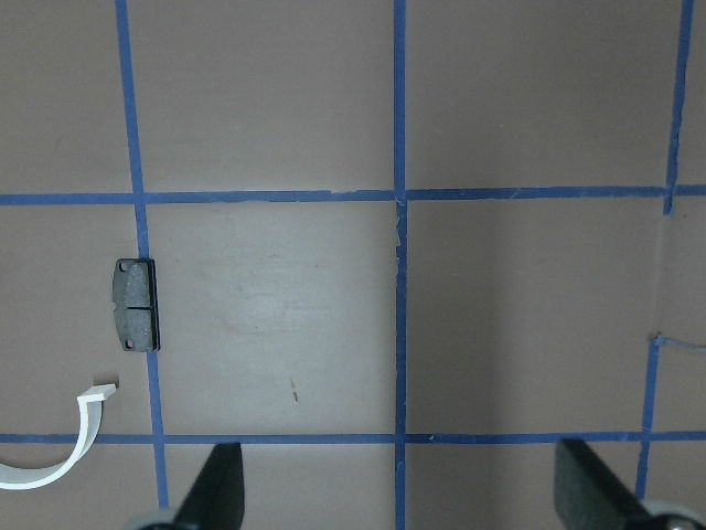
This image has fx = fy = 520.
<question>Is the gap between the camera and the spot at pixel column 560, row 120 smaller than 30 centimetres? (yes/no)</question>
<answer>no</answer>
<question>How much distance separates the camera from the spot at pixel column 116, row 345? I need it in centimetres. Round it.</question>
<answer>The camera is 49 centimetres from the spot at pixel column 116, row 345.</answer>
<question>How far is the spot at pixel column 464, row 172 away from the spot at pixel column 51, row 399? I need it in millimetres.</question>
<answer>449 millimetres</answer>
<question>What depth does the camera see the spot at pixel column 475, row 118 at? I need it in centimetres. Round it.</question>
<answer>That's 44 centimetres.</answer>
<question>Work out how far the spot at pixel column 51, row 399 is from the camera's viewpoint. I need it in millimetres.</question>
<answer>Depth: 501 millimetres.</answer>
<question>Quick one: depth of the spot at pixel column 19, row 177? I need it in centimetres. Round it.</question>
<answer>Close to 46 centimetres.</answer>
